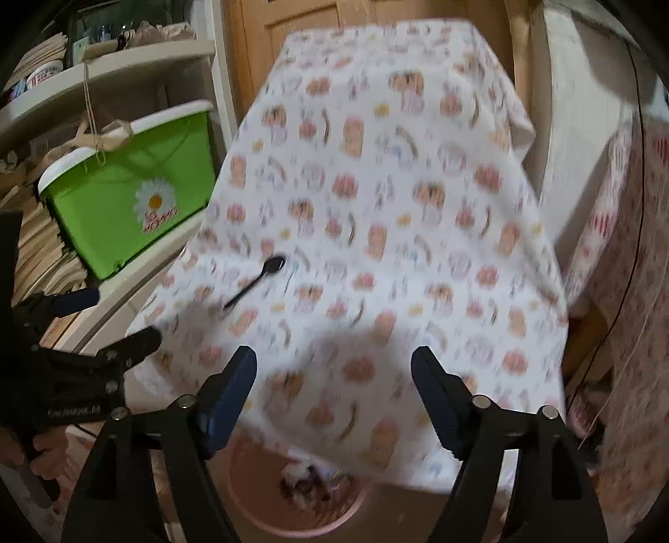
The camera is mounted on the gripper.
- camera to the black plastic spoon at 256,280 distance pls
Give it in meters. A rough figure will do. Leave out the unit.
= 0.35
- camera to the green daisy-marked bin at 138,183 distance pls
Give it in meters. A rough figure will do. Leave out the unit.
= 0.38
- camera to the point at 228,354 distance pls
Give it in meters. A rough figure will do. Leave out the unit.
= 0.26
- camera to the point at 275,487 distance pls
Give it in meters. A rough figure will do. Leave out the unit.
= 0.42
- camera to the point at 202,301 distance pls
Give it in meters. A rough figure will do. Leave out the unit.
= 0.34
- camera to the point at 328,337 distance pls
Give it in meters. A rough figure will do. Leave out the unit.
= 0.27
